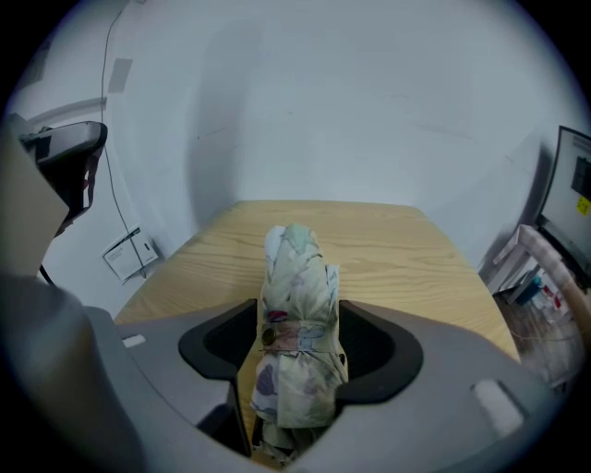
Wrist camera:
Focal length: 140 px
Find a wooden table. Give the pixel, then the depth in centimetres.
x=397, y=250, 22.1 centimeters

